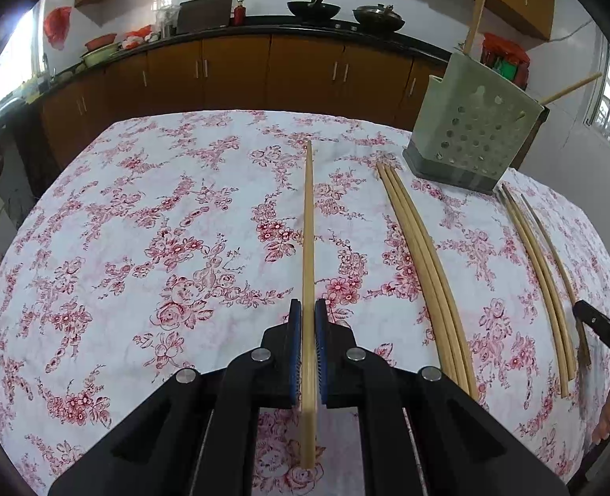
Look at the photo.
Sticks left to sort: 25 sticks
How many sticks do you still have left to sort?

I have 25 sticks left to sort.

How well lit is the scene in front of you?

The scene is brightly lit, with daylight coming in from the windows at the sides.

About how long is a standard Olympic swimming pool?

A standard Olympic swimming pool is 50 metres long.

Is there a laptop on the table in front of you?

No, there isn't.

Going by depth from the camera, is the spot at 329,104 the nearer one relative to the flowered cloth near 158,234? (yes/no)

No

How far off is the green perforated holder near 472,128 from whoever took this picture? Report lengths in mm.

180 millimetres

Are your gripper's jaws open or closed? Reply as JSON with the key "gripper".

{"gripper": "closed"}

